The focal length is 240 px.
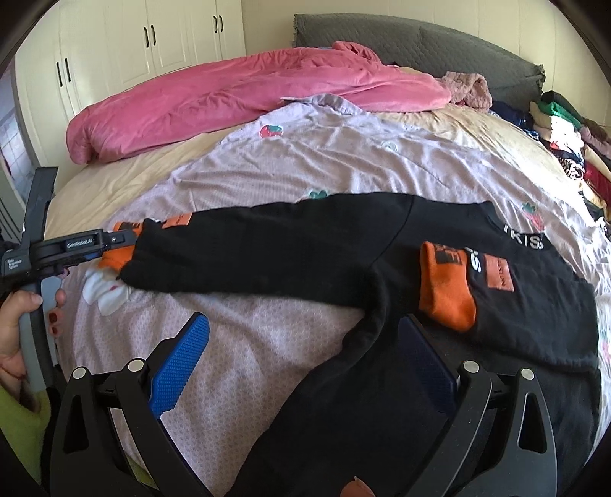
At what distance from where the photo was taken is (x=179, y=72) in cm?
73.4

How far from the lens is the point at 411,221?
0.242m

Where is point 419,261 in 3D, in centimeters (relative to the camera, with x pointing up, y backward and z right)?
(-1.1, -20.9, 11.3)

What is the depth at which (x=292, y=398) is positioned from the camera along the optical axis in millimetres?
126

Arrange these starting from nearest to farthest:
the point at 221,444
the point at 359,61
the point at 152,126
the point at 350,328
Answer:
the point at 221,444
the point at 350,328
the point at 152,126
the point at 359,61

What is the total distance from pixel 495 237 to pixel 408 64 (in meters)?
1.811

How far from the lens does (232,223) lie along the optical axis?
0.259 metres

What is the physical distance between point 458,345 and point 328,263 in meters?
0.135

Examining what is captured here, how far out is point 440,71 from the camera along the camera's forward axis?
1.128 m

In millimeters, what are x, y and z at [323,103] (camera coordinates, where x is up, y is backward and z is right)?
(426, -579, 57)

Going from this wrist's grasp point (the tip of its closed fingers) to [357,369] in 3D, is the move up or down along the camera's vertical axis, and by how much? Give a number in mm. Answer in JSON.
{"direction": "down", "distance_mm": 45}

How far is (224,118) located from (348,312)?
0.645m

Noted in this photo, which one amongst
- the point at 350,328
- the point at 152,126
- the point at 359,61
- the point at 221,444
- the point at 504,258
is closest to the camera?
the point at 221,444

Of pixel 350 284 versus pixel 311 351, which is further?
pixel 350 284

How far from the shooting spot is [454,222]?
24.1cm

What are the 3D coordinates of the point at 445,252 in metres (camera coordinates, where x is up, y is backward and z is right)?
(-0.002, -0.200, 0.139)

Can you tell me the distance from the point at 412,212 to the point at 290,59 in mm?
961

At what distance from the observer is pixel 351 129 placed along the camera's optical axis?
1.369ft

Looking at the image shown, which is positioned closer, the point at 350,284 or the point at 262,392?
the point at 262,392

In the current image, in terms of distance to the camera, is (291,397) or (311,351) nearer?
(291,397)

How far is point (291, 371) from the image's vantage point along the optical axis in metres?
0.151

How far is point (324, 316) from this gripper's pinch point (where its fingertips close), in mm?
57

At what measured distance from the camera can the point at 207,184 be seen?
13.02 inches

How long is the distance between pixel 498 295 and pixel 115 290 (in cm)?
42.0

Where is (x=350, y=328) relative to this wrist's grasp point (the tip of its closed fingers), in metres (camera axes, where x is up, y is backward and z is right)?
(-0.025, -0.047, 0.036)

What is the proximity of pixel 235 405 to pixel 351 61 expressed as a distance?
103.2 cm

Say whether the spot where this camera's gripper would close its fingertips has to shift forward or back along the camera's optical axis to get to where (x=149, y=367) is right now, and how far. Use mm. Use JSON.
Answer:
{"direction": "back", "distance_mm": 66}
